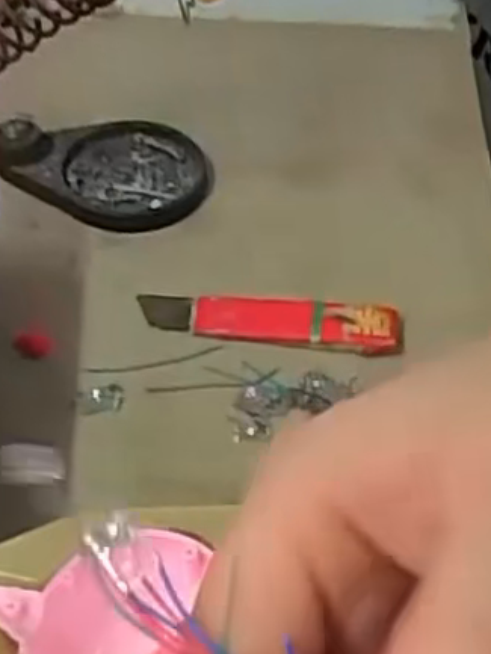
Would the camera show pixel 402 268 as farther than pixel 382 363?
Yes

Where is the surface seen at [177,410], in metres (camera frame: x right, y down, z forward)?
(-0.026, 0.032, 0.364)

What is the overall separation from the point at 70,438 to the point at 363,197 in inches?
6.95

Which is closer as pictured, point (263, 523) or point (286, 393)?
point (263, 523)

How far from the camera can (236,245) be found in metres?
0.441

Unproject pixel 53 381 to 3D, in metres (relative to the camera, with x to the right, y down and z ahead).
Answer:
(-0.075, 0.022, 0.377)

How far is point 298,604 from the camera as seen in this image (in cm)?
13.7

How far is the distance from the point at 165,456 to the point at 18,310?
9.4cm

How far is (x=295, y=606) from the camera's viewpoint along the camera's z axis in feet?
0.448

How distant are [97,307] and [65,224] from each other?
5.7 cm

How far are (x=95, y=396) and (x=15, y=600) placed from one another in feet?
0.391

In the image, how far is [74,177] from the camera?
45.5 centimetres

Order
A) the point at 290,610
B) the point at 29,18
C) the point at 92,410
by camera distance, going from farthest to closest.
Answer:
1. the point at 29,18
2. the point at 92,410
3. the point at 290,610

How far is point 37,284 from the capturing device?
0.405 m

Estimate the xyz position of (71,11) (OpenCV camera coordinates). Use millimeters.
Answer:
(-67, -123, 394)

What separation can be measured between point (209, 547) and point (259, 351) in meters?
0.126

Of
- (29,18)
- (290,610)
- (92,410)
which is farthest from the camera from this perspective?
(29,18)

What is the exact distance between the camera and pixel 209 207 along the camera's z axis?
441 millimetres

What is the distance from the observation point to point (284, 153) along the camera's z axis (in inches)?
18.18

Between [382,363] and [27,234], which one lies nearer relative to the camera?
[382,363]

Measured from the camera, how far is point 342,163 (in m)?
0.451

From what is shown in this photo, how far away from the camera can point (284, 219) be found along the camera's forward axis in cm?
44.1
